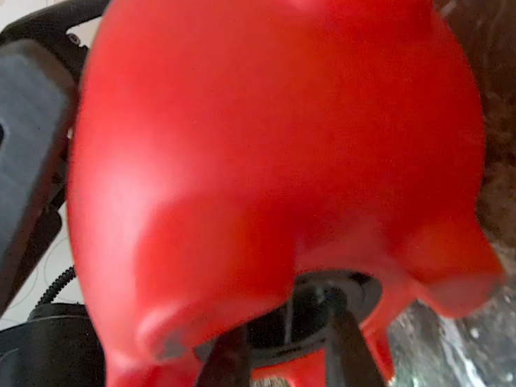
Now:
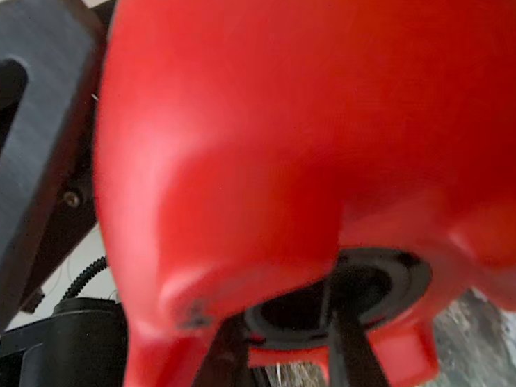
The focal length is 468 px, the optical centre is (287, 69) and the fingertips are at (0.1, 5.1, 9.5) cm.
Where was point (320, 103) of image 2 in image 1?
[274, 152]
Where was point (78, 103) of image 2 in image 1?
[53, 150]
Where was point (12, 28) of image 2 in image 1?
out of view
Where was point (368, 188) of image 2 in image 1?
[320, 222]
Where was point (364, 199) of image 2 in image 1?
[317, 231]
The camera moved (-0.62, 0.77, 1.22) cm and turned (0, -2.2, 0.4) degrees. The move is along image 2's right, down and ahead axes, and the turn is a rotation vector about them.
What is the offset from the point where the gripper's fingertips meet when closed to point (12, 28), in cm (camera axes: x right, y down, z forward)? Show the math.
Same point in image 1: out of view, so can't triangulate
Estimated depth ≈ 8.8 cm
Right of the camera = (x − centre x) × depth / focal length = (12 − 287) × 8.8 / 468 = -5.2 cm
Down from the camera = (y − centre y) × depth / focal length = (28 − 69) × 8.8 / 468 = -0.8 cm
Offset = (right, down, depth) − fingertips = (-5.2, -0.8, 8.8) − (0.1, 5.1, 9.5) = (-5.3, -5.9, -0.7) cm
Between the fingers? no
